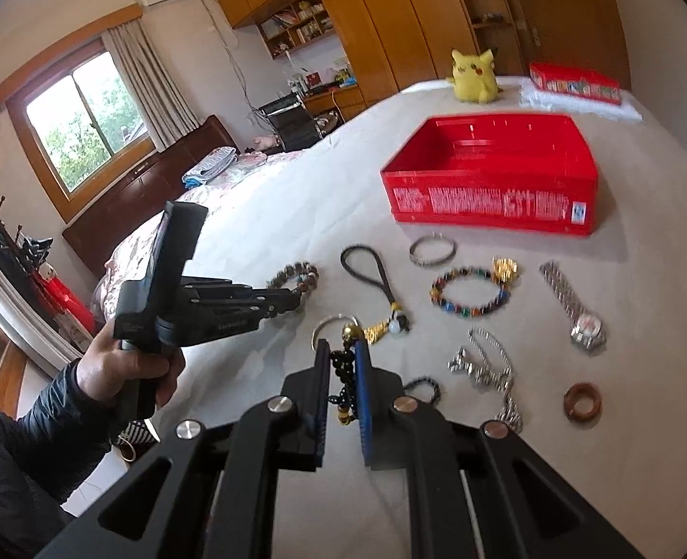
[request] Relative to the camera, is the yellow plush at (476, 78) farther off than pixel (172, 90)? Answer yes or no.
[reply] no
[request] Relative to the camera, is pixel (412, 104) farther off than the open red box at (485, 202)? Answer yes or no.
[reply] yes
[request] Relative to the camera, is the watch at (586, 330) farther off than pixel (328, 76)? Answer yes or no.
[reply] no
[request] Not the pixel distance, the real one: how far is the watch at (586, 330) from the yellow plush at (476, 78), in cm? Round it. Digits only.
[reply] 71
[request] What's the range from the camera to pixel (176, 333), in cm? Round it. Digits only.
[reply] 18
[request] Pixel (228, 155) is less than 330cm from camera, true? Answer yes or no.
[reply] yes
